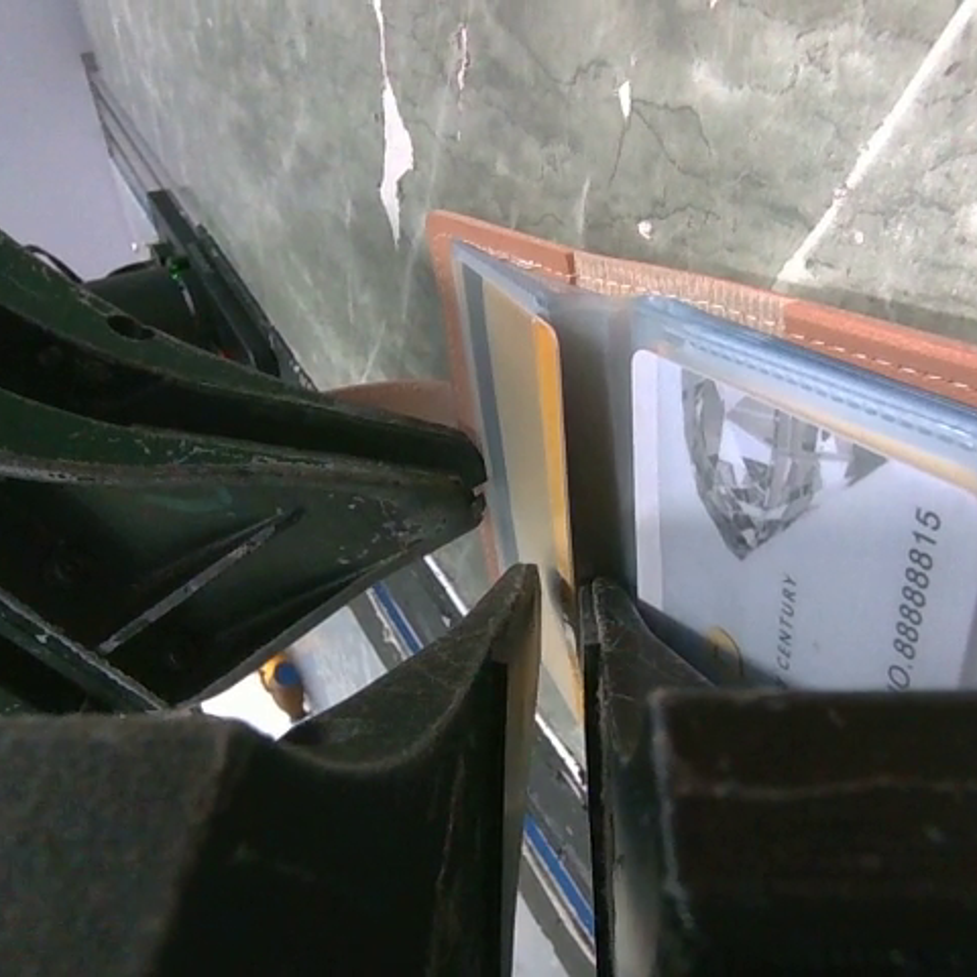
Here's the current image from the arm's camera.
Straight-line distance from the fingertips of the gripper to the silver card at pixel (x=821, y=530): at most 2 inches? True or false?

False.

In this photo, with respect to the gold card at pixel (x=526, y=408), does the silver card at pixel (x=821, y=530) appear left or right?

Right.

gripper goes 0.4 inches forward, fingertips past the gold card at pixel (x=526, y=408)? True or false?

False.

